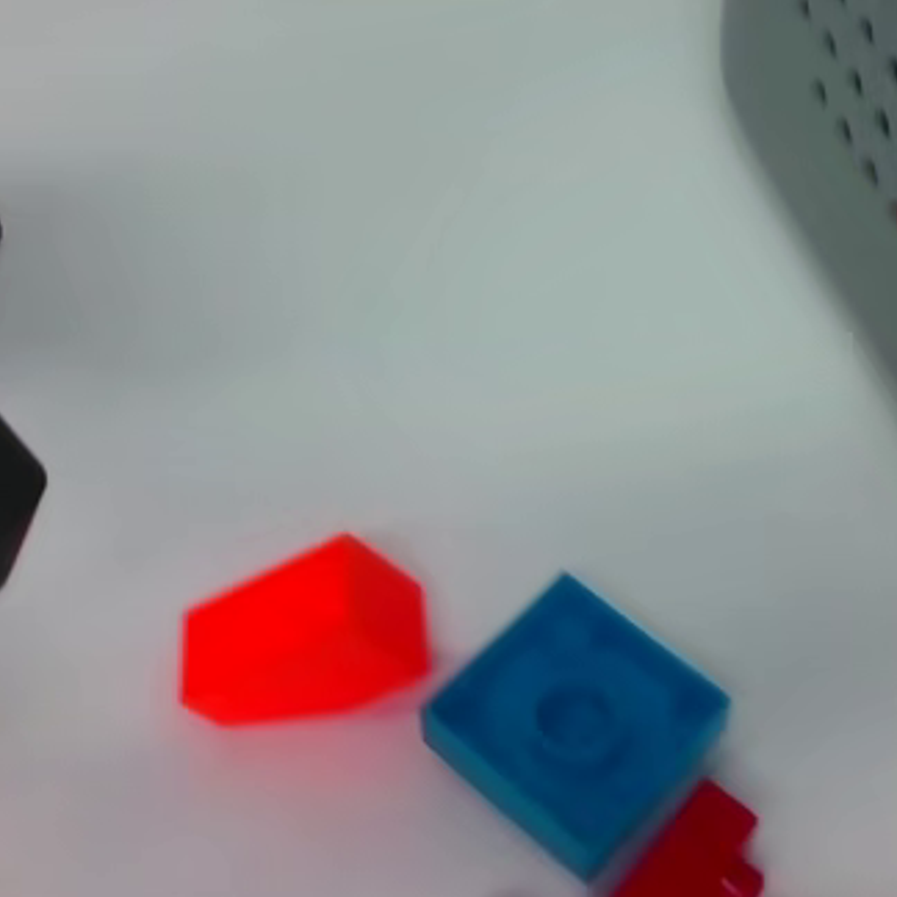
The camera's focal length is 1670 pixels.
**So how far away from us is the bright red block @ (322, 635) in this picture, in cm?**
about 23.9 cm

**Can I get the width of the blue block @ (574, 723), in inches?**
about 1.3 in

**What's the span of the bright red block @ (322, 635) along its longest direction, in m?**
about 0.038 m

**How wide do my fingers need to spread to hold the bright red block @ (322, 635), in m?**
about 0.023 m

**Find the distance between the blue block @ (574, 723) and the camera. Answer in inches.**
about 9.4 in

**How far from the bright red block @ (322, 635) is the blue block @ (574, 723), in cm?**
about 3.8 cm

